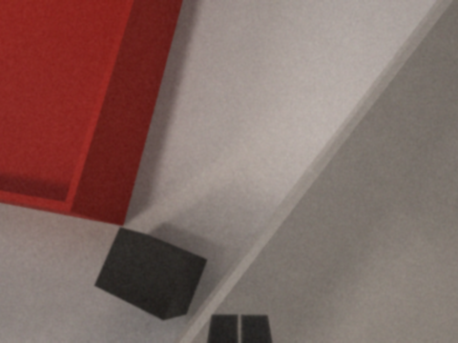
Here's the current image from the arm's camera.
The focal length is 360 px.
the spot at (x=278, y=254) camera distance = 41 inches
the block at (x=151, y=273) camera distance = 6 inches
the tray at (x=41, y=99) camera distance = 9 inches
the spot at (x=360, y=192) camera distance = 40 inches
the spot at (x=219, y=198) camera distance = 7 inches
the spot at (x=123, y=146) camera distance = 7 inches
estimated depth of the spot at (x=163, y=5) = 8 inches
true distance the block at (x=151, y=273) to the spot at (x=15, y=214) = 4 inches
